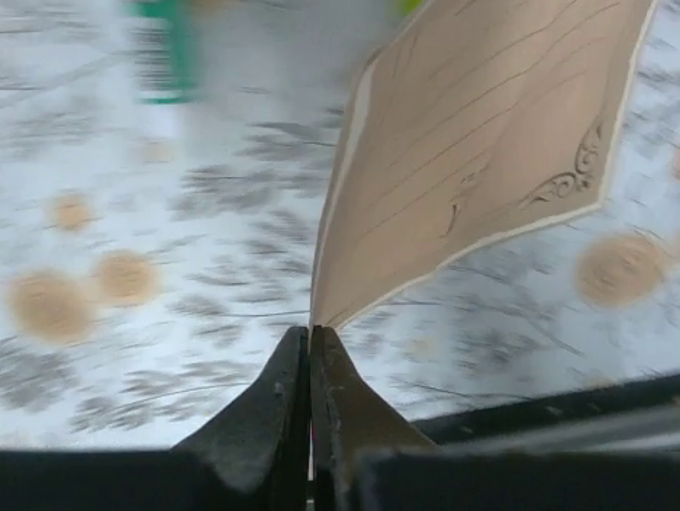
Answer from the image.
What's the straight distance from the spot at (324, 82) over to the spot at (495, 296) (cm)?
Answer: 12.3 cm
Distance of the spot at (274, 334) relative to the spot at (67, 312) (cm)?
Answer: 9.9 cm
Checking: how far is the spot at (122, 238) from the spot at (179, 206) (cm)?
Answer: 3.1 cm
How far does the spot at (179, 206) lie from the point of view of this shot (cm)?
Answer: 26.5 cm
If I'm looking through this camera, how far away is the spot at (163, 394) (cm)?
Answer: 31.4 cm
